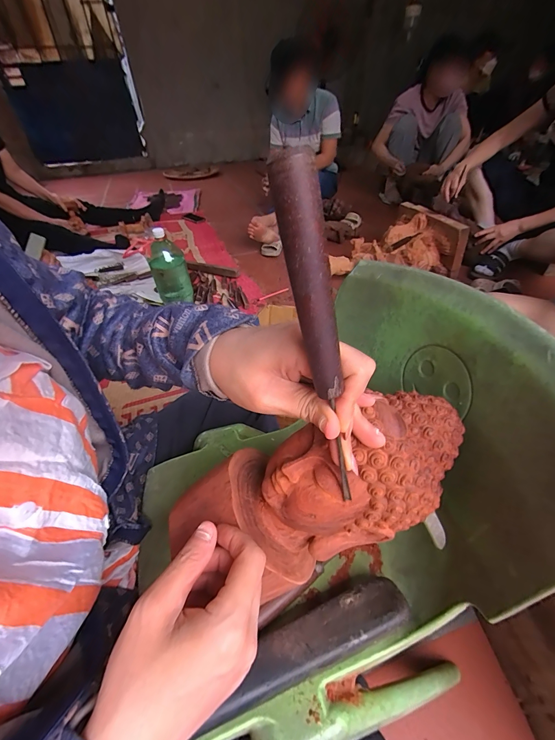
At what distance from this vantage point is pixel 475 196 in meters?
1.282

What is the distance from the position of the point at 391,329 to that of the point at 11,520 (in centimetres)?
31.5

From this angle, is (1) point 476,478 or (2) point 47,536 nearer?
(2) point 47,536

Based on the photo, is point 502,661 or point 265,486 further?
point 502,661

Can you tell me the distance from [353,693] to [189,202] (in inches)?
97.83

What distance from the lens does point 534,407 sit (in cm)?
19.3

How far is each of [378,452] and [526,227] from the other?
140.2cm

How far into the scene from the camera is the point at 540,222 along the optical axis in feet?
3.622

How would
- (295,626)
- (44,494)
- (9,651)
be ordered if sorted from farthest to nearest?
1. (295,626)
2. (44,494)
3. (9,651)

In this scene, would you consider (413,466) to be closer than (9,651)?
No

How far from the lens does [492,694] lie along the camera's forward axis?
0.415 meters

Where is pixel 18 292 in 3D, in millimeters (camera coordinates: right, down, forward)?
(-167, -50, 207)

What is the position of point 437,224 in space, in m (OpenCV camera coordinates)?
(0.590, -0.534, 1.160)

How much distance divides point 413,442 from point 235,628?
0.154m

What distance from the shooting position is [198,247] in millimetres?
1531

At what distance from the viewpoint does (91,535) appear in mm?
235

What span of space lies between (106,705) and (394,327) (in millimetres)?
320

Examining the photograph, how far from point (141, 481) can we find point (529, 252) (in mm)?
1352

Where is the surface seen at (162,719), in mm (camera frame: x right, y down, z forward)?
(-55, 167, 150)

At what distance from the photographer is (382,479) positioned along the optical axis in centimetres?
20.3

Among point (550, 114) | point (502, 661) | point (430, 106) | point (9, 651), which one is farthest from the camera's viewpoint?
point (430, 106)

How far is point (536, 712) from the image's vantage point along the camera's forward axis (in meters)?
0.379

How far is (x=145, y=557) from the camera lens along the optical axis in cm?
33.4
